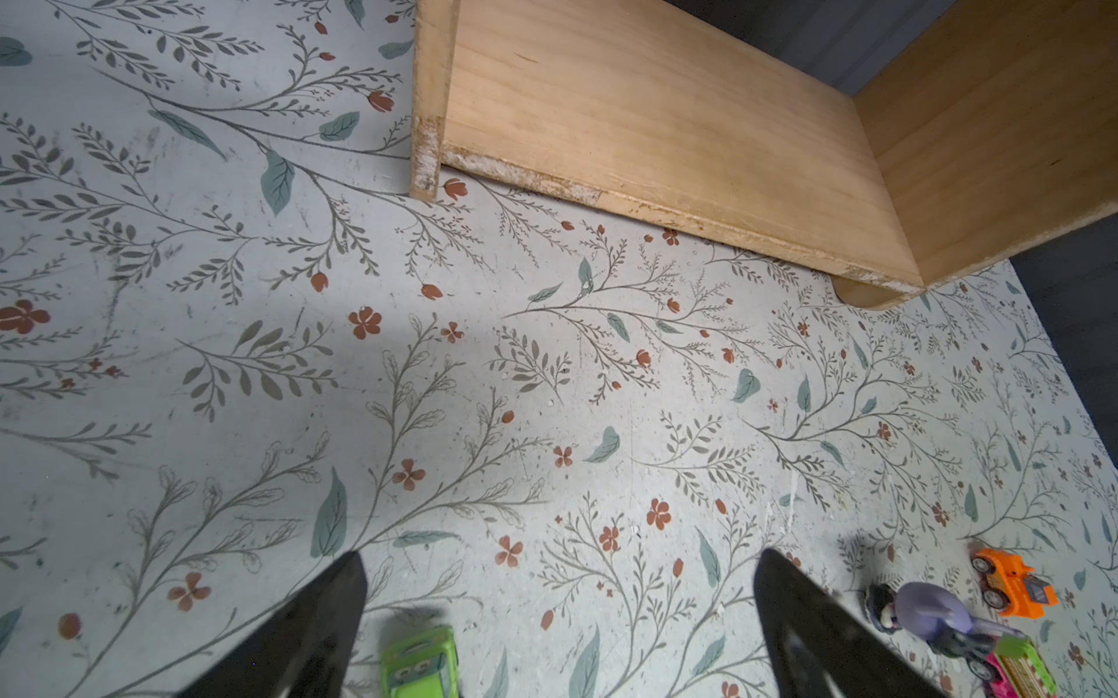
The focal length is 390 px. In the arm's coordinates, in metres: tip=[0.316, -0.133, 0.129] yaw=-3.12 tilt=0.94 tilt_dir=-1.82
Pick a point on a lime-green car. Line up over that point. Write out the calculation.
Lime-green car: pixel (417, 662)
Where the gripper would land: (474, 557)
Error right in the image ≈ -0.023 m
Error up in the image ≈ -0.035 m
Image right, in the arm's axes = (cos(yaw), sin(yaw)) = (cos(-3.12), sin(-3.12)) = (-1.000, -0.022)
Image up, in the arm's axes = (-sin(yaw), cos(yaw)) = (0.022, -1.000)
Move = error right * image right + error up * image up = -0.023 * (-1.000, -0.022) + (-0.035) * (0.022, -1.000) = (0.022, 0.036) m
Goal = tip + move = (0.316, -0.133) + (0.022, 0.036) = (0.338, -0.097) m
Distance to move = sqrt(0.022^2 + 0.036^2) = 0.042 m
Lined up to begin with (within 0.02 m)? 0.042 >= 0.02, so no
